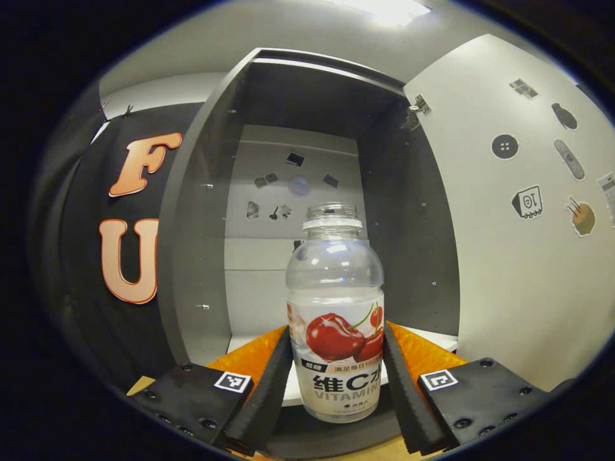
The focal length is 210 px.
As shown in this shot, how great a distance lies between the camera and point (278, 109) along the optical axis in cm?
43.7

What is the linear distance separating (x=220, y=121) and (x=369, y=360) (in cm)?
32.7

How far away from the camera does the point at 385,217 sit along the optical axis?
0.443 m

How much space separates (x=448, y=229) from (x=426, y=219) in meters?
0.058

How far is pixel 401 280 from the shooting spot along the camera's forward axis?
37.2cm

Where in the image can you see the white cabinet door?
[541, 256]

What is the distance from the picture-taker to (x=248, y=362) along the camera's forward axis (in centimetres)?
9.0

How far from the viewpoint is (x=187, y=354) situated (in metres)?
0.113

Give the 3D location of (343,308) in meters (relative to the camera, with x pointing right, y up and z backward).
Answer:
(0.018, -0.047, -0.101)

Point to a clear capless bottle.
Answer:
(336,319)

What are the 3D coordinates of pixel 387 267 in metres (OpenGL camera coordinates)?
(0.176, -0.094, -0.423)

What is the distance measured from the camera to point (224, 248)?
16.39 inches

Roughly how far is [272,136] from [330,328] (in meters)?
0.569

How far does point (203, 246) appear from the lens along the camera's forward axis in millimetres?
235

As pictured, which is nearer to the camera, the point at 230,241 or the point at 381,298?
the point at 381,298

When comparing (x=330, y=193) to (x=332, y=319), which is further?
(x=330, y=193)

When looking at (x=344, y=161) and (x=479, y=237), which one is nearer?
(x=479, y=237)

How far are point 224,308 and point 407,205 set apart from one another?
0.431m

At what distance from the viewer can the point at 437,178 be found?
0.289 metres
